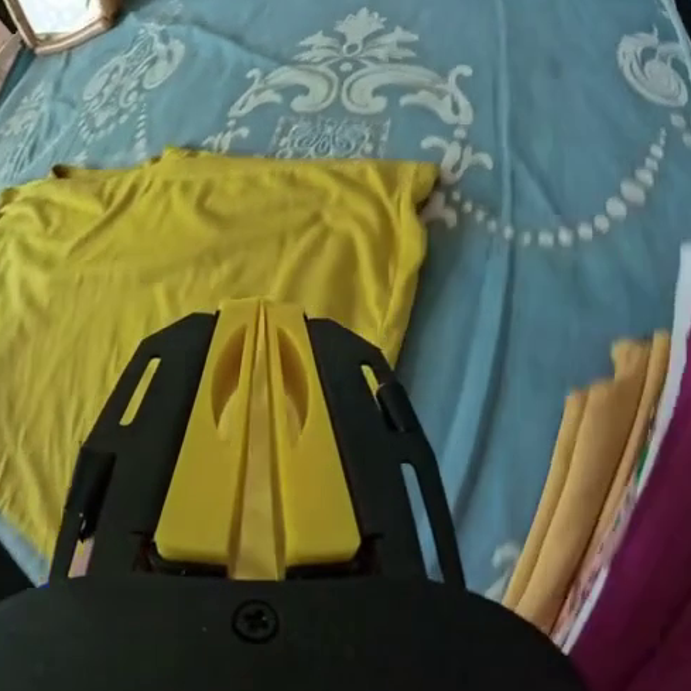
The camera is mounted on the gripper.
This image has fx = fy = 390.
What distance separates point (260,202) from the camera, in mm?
About 311 millimetres.
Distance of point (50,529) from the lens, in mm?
About 285 millimetres.
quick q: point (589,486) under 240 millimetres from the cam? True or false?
True.
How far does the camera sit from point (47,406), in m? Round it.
About 0.33 metres.
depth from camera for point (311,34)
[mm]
About 364 millimetres.
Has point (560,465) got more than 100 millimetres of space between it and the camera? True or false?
True.
